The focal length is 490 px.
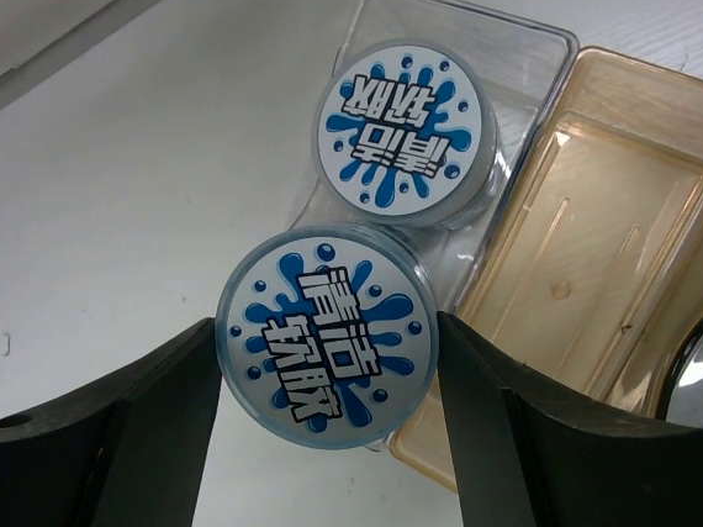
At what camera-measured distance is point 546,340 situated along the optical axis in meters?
0.226

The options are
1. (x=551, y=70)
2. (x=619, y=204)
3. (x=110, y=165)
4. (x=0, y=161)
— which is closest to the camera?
(x=551, y=70)

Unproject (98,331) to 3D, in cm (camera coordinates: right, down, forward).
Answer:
(-15.9, 4.3, 30.2)

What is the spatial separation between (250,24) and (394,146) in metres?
0.145

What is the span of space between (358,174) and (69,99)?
22.7cm

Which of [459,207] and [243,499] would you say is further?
[243,499]

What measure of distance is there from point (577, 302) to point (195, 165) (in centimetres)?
21.2

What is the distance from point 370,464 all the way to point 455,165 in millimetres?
171

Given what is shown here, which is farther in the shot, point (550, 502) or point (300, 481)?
point (300, 481)

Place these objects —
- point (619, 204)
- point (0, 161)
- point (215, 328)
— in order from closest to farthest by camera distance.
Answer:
point (215, 328) < point (619, 204) < point (0, 161)

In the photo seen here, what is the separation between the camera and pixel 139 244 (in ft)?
0.949

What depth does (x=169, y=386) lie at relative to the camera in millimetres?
100

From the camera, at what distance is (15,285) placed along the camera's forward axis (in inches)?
12.58

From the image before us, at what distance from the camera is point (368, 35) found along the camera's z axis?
0.592 ft

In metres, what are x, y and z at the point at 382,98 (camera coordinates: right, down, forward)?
(0.011, -0.058, 0.170)

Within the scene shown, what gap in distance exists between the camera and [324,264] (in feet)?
0.426

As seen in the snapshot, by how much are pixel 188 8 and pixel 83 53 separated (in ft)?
0.252

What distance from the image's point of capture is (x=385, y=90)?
17.0 centimetres

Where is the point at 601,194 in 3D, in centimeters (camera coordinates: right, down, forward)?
(11.2, -3.1, 21.8)

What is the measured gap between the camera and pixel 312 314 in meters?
0.132

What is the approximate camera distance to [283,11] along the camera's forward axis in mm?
255

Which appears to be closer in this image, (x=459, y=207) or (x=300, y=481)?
(x=459, y=207)

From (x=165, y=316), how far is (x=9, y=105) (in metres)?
0.177
